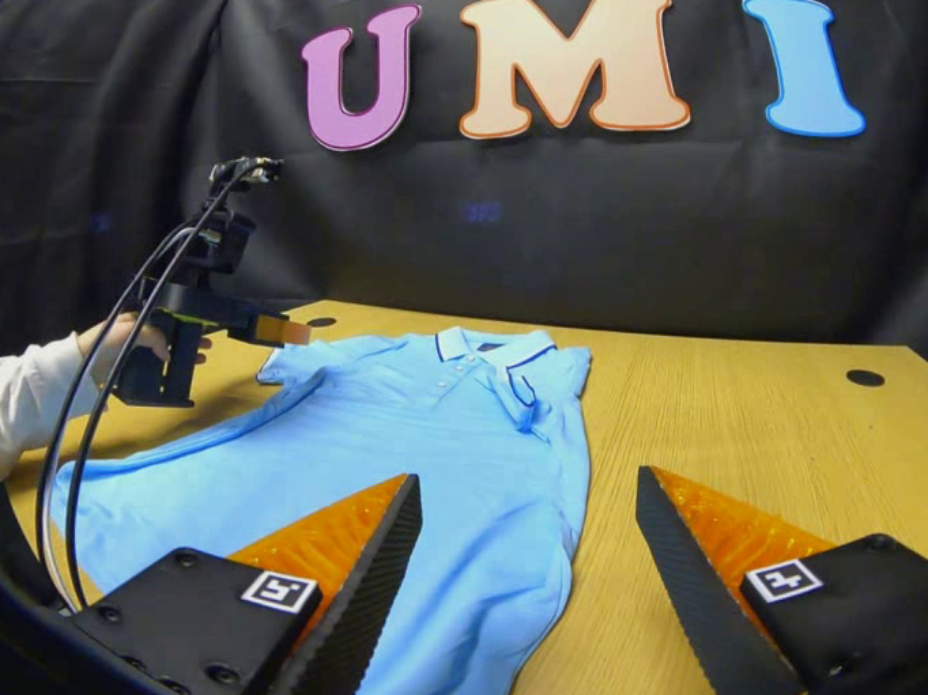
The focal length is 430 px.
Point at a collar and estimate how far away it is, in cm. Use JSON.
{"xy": [455, 343], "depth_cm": 60.0}
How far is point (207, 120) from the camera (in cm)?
78.1
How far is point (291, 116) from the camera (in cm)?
74.9
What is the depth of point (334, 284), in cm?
85.4
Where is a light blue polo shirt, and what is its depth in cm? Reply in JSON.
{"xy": [449, 404], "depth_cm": 43.9}
